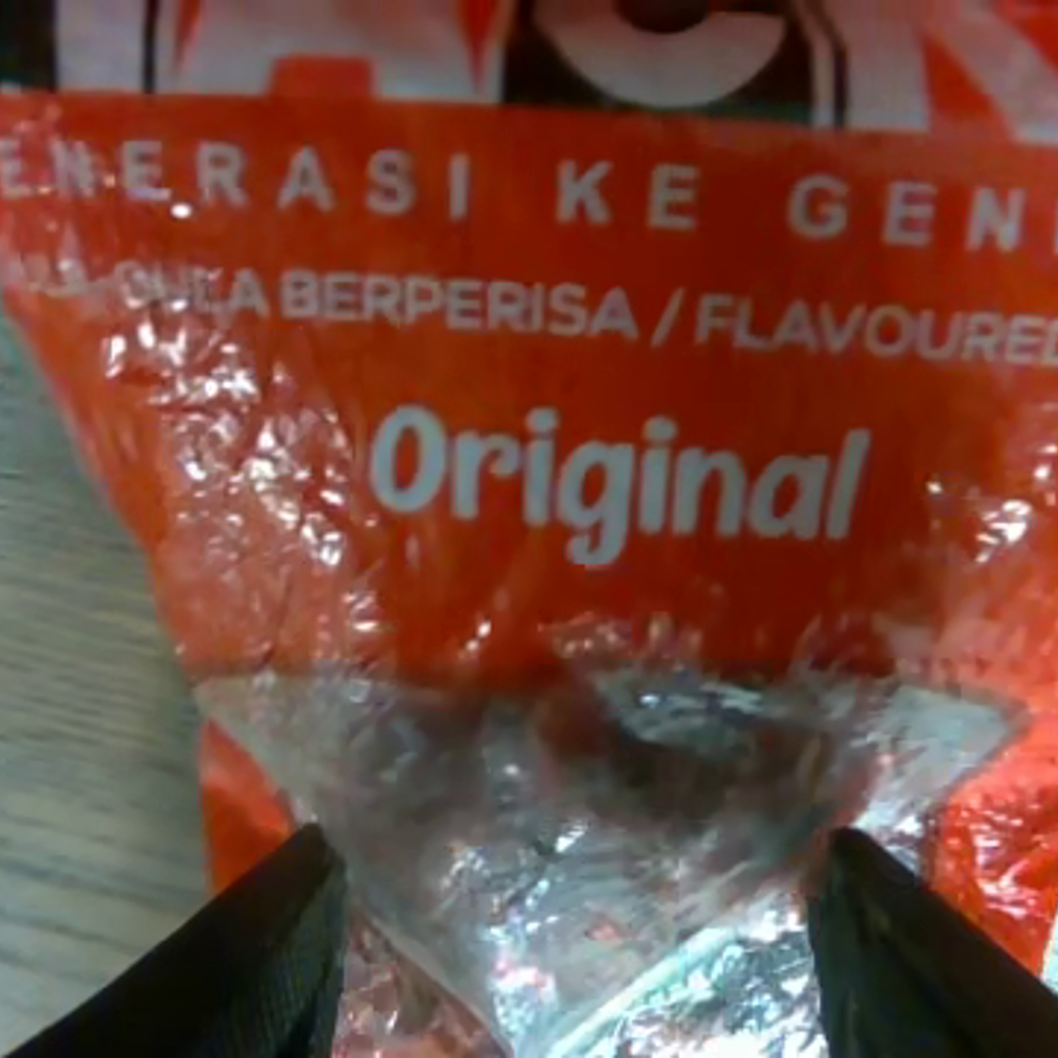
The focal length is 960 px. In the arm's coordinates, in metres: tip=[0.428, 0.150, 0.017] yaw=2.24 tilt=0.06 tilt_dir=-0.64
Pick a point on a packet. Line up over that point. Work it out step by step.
Packet: at (665, 354)
Where the gripper would land: (574, 875)
Offset right in the picture ≈ 0.006 m
Offset up in the picture ≈ 0.051 m
Picture right, in the arm's axes = (cos(yaw), sin(yaw)) = (cos(2.24), sin(2.24)) = (-0.620, 0.784)
Picture up, in the arm's axes = (-sin(yaw), cos(yaw)) = (-0.784, -0.620)
Move = offset right × picture right + offset up × picture up = 0.006 × (-0.620, 0.784) + 0.051 × (-0.784, -0.620) = (-0.044, -0.027) m
Goal = tip + move = (0.428, 0.150) + (-0.044, -0.027) = (0.384, 0.123) m
Distance to move = √((-0.044)² + (-0.027)²) = 0.052 m
Lined up before the move (within 0.02 m)? 0.052 ≥ 0.02, so no
